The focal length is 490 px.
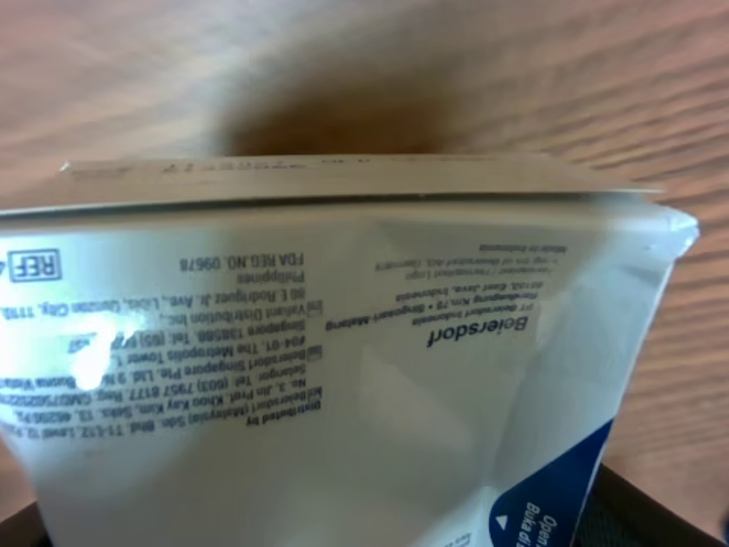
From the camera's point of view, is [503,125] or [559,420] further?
[503,125]

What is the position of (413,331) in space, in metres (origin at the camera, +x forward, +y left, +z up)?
(0.059, -0.006, -0.007)

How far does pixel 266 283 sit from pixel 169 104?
9.7 cm

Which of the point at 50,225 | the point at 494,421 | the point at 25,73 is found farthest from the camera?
the point at 25,73

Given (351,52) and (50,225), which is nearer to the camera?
(50,225)

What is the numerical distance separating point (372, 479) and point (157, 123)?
10.7cm

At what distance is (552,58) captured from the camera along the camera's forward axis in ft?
0.42

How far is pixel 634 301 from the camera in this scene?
0.203ft

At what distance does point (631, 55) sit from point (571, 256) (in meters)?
0.10

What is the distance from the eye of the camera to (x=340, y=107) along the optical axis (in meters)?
0.13

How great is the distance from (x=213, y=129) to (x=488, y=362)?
99 millimetres

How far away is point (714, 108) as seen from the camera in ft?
0.45

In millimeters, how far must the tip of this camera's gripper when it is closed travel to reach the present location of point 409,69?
94

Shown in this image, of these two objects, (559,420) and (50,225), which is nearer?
(50,225)

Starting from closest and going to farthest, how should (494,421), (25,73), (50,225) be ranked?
(50,225)
(494,421)
(25,73)

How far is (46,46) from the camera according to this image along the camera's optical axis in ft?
0.39

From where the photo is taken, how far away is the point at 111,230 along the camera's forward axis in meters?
0.04

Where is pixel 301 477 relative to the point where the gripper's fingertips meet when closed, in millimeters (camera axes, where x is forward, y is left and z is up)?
(-33, 3, 9)

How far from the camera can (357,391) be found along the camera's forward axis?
0.195 feet

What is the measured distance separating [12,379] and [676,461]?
8.28 inches

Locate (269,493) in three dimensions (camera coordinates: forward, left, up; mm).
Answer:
(61, 12, -28)

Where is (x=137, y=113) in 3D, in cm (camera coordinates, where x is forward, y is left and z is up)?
(12.6, 6.0, 4.2)

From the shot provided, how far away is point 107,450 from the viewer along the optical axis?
0.05m

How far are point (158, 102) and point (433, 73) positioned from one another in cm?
7.2

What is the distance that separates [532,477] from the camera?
0.244 ft

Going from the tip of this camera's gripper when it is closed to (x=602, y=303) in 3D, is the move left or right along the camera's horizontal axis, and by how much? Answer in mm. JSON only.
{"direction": "right", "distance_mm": 34}

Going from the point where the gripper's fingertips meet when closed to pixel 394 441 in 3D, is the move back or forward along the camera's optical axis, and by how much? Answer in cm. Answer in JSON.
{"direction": "back", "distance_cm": 3.0}
